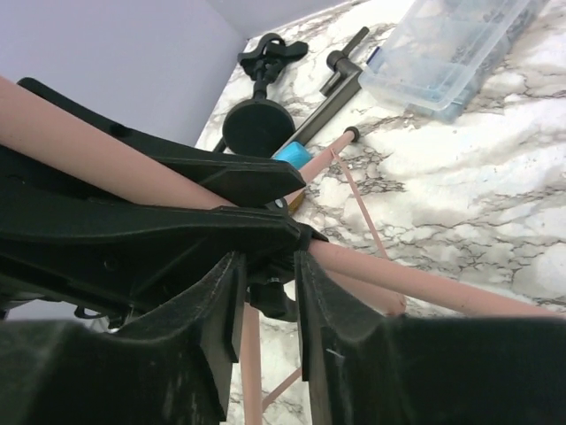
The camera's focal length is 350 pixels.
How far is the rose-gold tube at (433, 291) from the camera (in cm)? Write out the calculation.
Real span ~ 1.2 cm
Opposite edges: (430, 302), (438, 276)
Apparent span = sqrt((438 - 430)**2 + (302 - 276)**2) = 27 px
Depth = focal length * real span / apparent span = 350 * 1.2 / 27 = 15.6 cm
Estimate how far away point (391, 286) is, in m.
0.161
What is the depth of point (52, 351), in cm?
3.3
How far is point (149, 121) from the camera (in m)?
0.772
